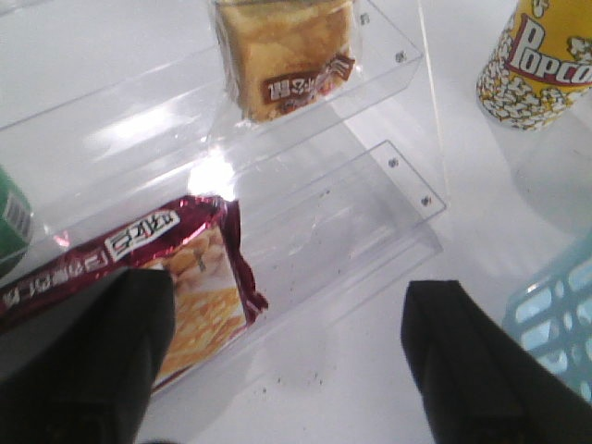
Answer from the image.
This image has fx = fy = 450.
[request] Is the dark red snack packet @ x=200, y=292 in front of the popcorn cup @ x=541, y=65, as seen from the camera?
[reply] Yes
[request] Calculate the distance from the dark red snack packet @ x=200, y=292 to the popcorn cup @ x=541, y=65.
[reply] 34.0 cm
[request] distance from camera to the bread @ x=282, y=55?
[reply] 26.4 cm
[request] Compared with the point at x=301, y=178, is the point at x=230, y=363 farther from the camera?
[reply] No
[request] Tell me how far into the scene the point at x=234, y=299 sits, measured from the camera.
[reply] 29.3 cm
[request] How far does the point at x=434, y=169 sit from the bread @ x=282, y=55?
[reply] 22.6 cm
